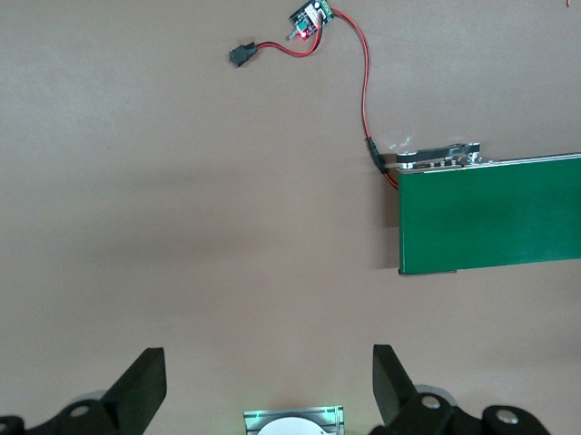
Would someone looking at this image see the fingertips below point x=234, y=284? Yes.
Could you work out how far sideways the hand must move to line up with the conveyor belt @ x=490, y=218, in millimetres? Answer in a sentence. The left/right displacement of the conveyor belt @ x=490, y=218 relative to the tool tip is 284 millimetres right.
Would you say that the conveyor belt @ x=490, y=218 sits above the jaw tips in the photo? Yes.
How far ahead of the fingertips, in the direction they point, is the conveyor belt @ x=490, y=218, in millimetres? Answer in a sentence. Along the gripper's pointing direction, the conveyor belt @ x=490, y=218 lies ahead of the fingertips by 327 millimetres.
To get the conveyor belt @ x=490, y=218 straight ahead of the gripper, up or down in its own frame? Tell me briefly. Shift up.
